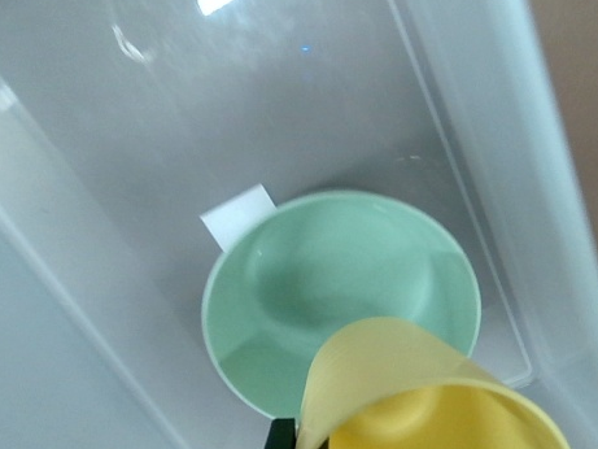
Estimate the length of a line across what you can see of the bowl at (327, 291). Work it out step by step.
True size ~ 12.4 cm
Opposite edges: (205, 343), (460, 249)
Size in the image = sqrt((460 - 205)**2 + (343 - 249)**2) = 272 px
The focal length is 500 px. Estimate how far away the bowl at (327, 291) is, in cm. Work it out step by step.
Depth = focal length * true size / size in the image = 500 * 12.4 / 272 = 22.8 cm
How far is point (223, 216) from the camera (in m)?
0.232
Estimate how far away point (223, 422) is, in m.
0.283
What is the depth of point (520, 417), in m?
0.178
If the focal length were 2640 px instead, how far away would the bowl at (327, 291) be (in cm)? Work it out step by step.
Depth = focal length * true size / size in the image = 2640 * 12.4 / 272 = 120.4 cm
